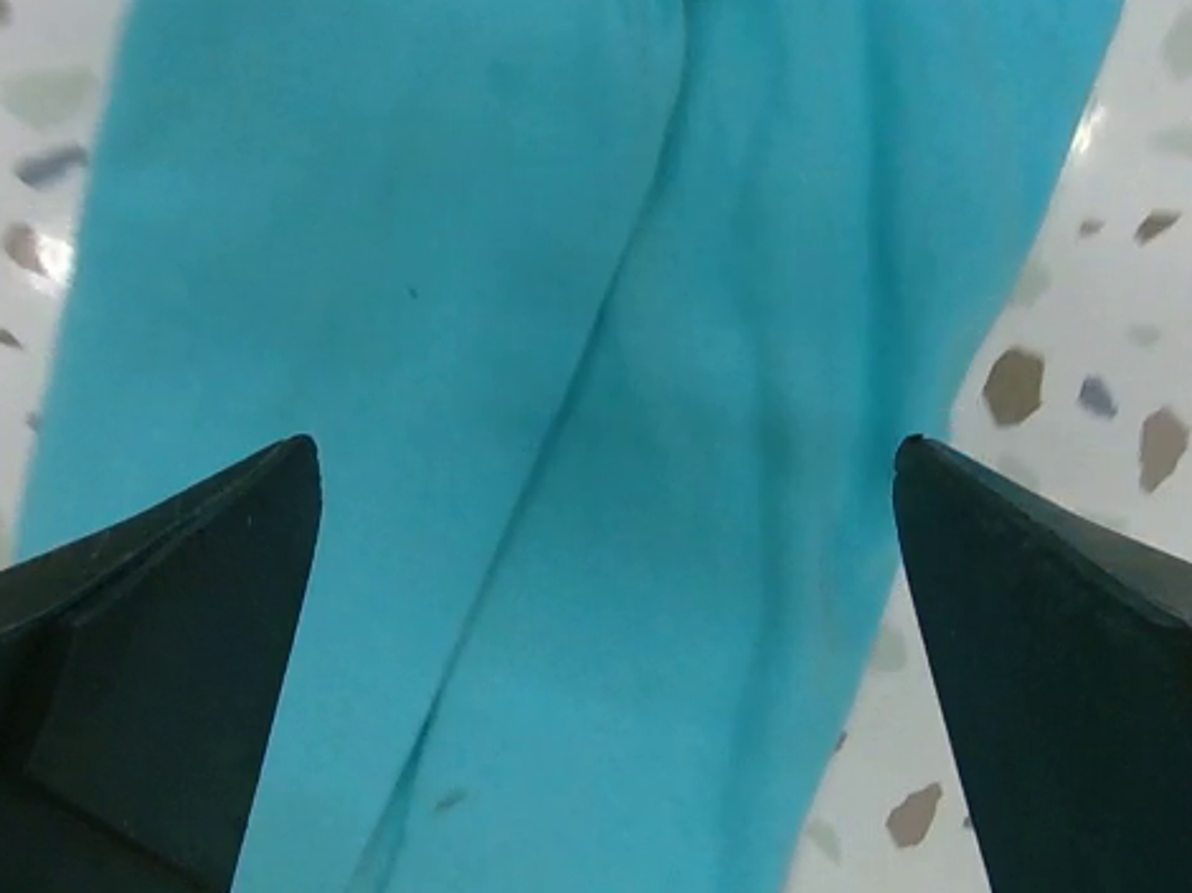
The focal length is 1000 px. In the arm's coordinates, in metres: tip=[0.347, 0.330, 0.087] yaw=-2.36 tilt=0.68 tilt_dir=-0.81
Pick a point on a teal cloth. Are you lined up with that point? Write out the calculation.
Teal cloth: at (602, 87)
Going straight down, the gripper lands at: (602, 355)
Error right in the picture ≈ 0.000 m
Error up in the picture ≈ 0.058 m
Picture right, in the arm's axes = (cos(yaw), sin(yaw)) = (cos(-2.36), sin(-2.36)) = (-0.710, -0.704)
Picture up, in the arm's axes = (-sin(yaw), cos(yaw)) = (0.704, -0.710)
Move = error right × picture right + error up × picture up = 0.000 × (-0.710, -0.704) + 0.058 × (0.704, -0.710) = (0.041, -0.041) m
Goal = tip + move = (0.347, 0.330) + (0.041, -0.041) = (0.388, 0.289) m
Distance to move = √(0.041² + (-0.041)²) = 0.058 m
Lined up (within 0.02 m)? 0.058 ≥ 0.02, so no
